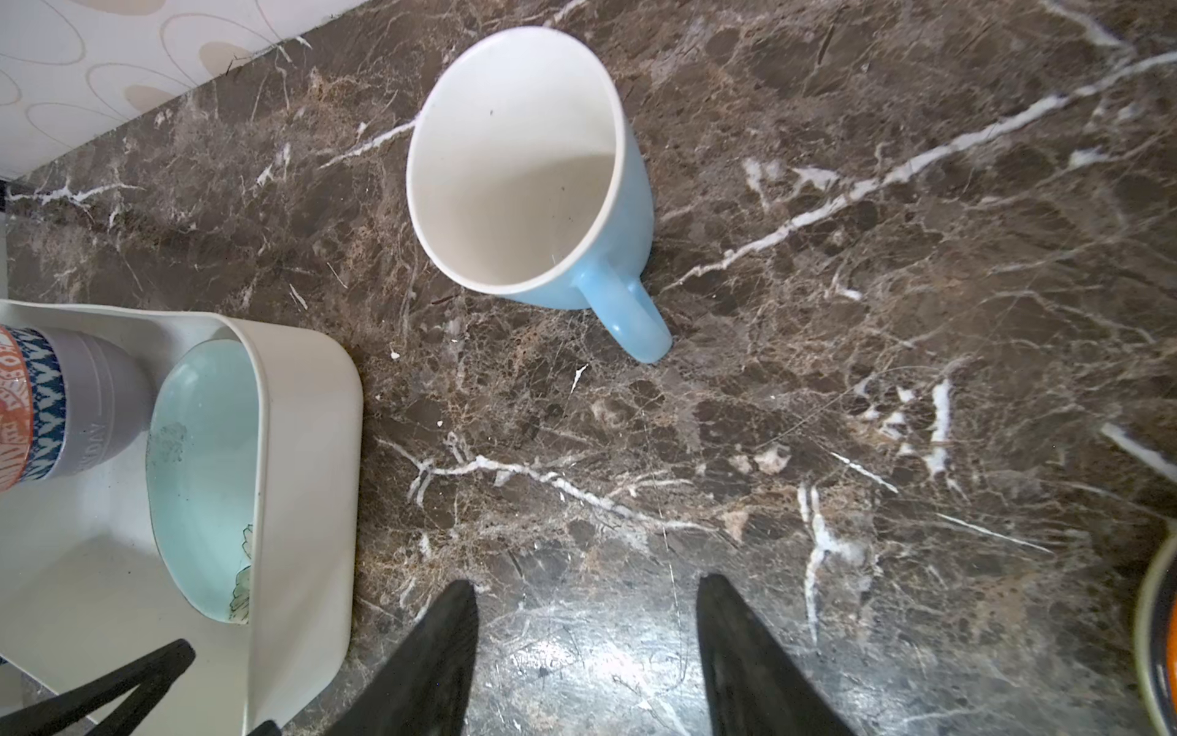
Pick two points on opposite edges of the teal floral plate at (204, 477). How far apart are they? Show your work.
Actual size ≈ 19.4 cm
Edge pixels: (192, 606), (209, 340)
Size in pixels = sqrt((209 - 192)^2 + (606 - 340)^2) = 267 px
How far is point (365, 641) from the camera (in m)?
0.294
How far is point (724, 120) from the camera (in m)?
0.213
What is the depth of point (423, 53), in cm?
27.8
